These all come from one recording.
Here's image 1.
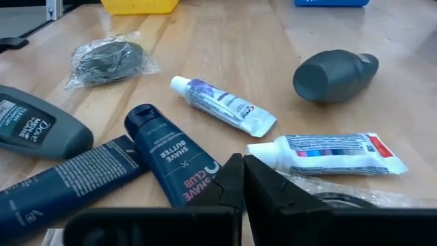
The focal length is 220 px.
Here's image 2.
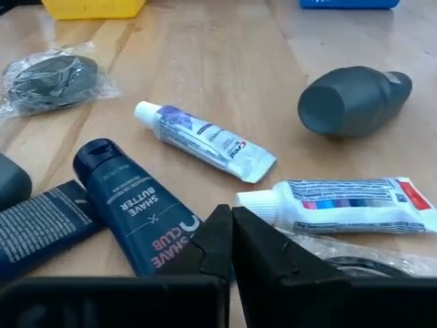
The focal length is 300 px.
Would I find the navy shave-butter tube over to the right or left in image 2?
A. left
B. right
A. left
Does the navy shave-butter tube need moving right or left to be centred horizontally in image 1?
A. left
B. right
B. right
